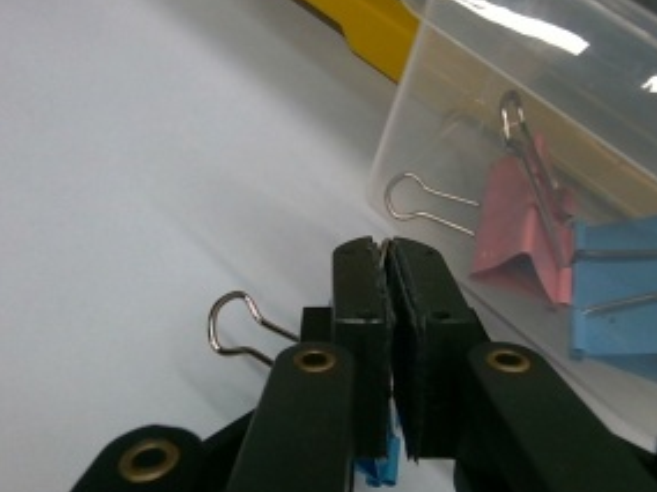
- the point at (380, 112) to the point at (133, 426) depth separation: 7.7 centimetres.
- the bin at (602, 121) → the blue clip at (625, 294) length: 6.9 centimetres.
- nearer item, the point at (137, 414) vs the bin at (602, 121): The bin at (602, 121).
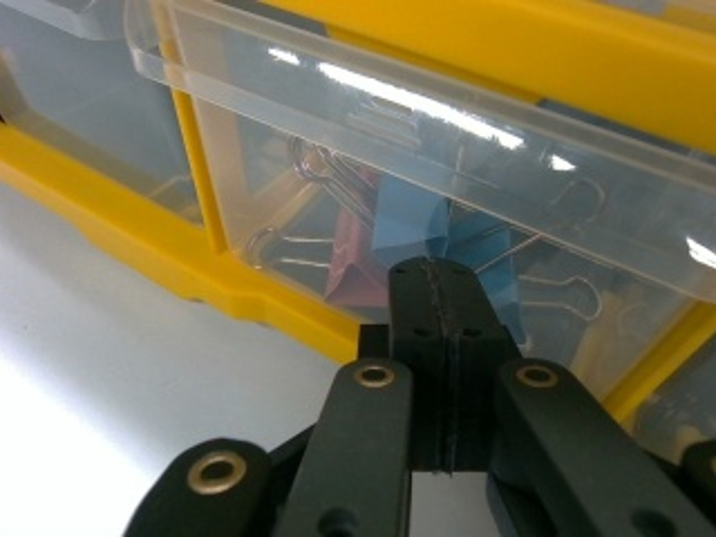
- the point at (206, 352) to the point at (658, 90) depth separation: 10.2 centimetres.
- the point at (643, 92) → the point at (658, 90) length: 0.2 centimetres.
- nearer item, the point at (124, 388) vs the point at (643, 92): The point at (643, 92).
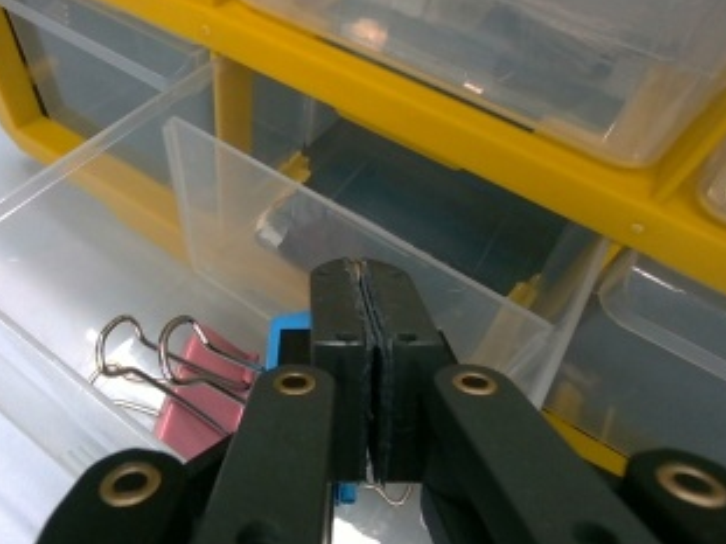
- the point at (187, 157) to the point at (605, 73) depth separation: 3.5 centimetres.
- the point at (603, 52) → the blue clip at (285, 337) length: 8.4 centimetres.
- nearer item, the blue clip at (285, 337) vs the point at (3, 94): The blue clip at (285, 337).
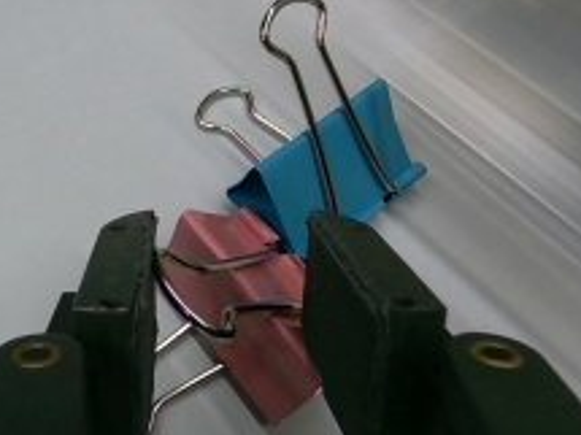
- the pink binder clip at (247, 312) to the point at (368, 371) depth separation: 4.0 centimetres.
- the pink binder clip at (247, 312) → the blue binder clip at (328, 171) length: 3.8 centimetres.
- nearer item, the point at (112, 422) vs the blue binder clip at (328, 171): The point at (112, 422).
